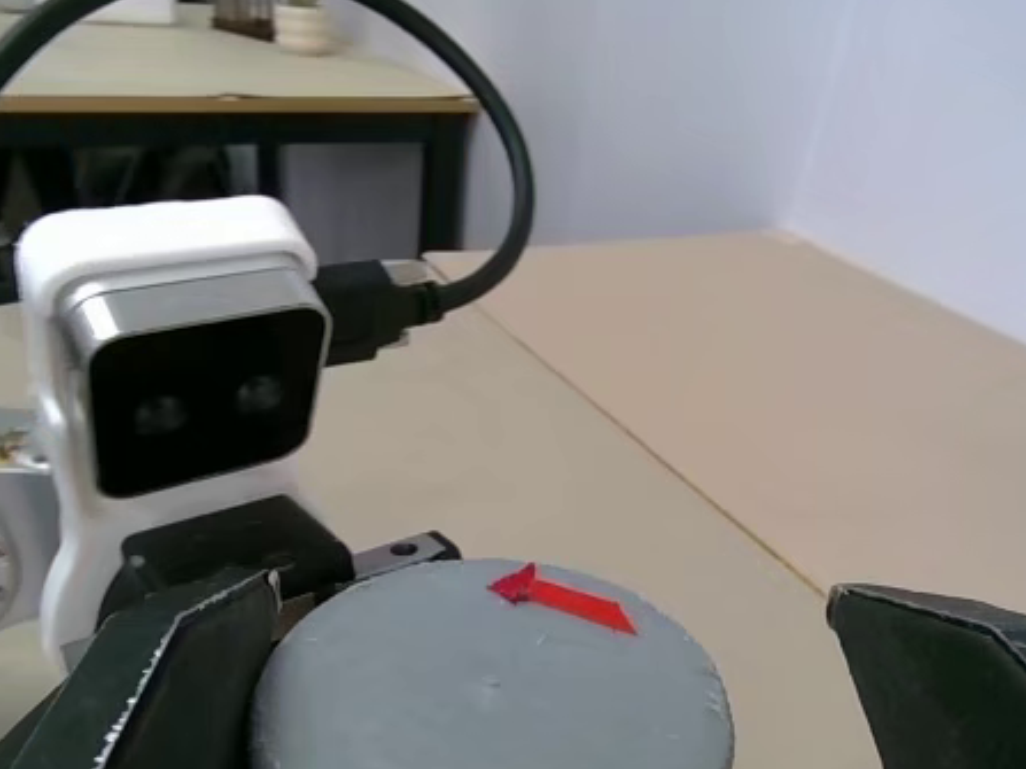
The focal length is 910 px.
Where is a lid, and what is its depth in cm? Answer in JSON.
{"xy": [490, 738], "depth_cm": 7.9}
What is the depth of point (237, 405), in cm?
16.5
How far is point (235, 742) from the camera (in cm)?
8.4
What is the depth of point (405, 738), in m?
0.08
